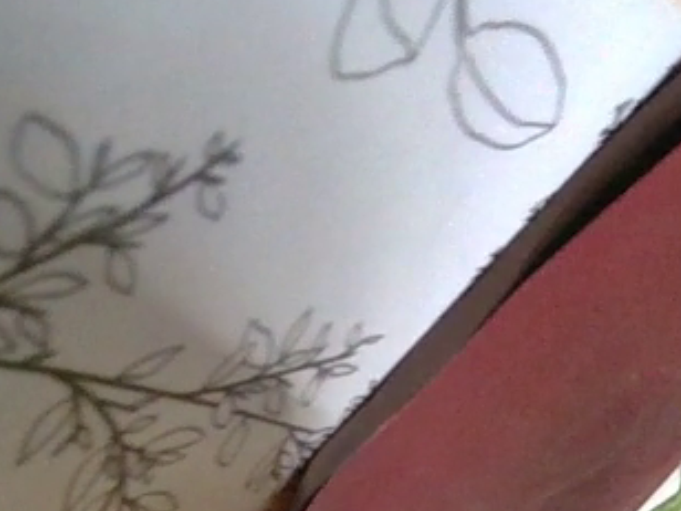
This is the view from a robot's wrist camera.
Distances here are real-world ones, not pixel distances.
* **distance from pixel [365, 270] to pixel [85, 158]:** 3.1 cm
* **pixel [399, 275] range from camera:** 7.1 cm
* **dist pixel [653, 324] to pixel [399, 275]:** 5.7 cm
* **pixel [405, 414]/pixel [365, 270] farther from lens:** pixel [405, 414]
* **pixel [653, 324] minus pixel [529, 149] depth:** 4.1 cm
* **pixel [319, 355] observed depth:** 7.0 cm
